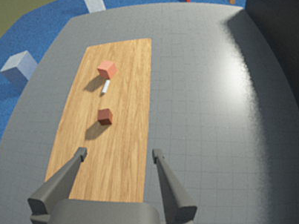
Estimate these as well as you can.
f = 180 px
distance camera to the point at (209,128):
33.6 centimetres.
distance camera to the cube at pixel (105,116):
34.6 centimetres.
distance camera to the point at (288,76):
39.6 centimetres.
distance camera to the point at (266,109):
34.6 centimetres.
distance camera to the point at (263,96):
36.5 centimetres.
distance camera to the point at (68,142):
35.1 centimetres.
